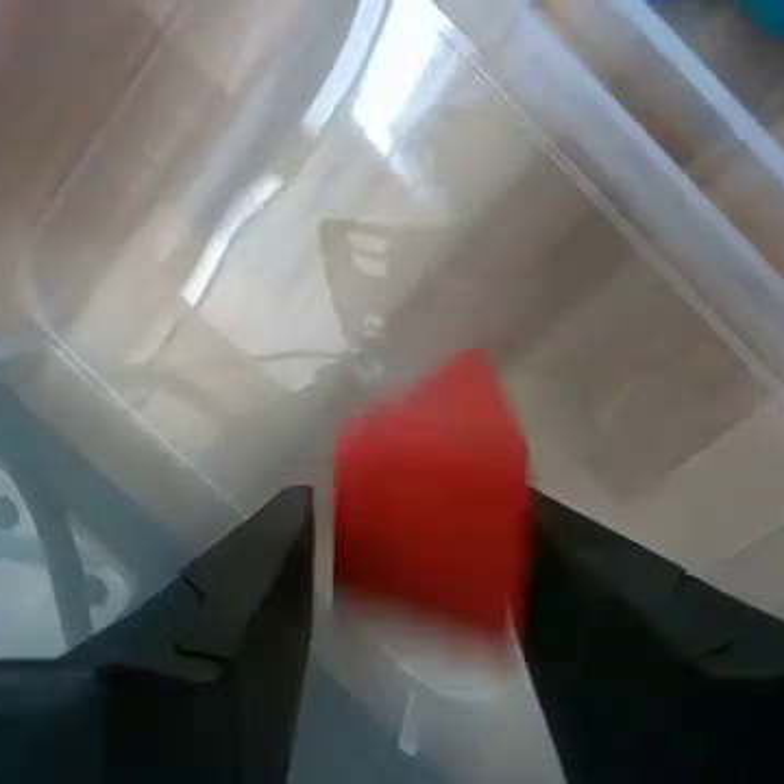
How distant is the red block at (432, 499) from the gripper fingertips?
0.020 m.
